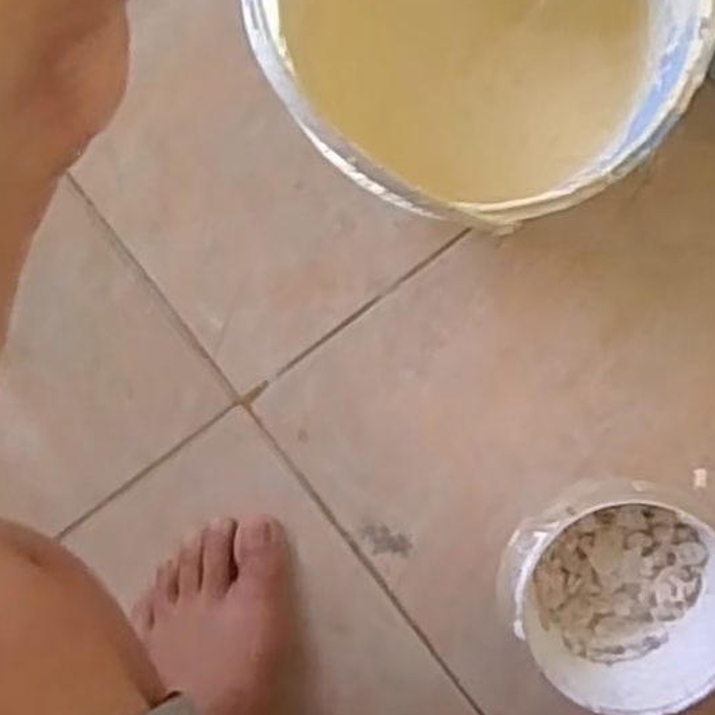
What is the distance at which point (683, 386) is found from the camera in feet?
1.82

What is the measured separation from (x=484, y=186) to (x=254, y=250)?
5.75 inches

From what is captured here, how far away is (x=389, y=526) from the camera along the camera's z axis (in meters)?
0.59

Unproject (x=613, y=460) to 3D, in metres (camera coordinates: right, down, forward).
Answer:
(0.157, 0.063, 0.566)

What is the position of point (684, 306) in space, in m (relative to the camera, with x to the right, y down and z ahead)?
(0.198, -0.031, 0.546)

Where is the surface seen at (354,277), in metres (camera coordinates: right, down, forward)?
(-0.002, -0.050, 0.562)

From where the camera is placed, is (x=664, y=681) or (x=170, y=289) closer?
(x=664, y=681)

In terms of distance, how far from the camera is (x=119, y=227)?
1.882 feet

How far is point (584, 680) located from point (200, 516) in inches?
9.89

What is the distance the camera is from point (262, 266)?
567mm

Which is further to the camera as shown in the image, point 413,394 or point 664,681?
point 413,394

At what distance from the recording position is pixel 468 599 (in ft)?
1.96

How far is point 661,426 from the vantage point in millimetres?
561

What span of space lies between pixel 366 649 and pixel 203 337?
225mm

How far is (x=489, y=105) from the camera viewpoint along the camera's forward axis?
520 millimetres

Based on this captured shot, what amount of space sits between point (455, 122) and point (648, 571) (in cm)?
28.4

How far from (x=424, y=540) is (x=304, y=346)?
0.14 m

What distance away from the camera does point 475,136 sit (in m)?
0.53

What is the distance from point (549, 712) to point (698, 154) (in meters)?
0.36

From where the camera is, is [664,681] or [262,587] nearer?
[664,681]

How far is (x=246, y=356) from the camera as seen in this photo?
580 millimetres
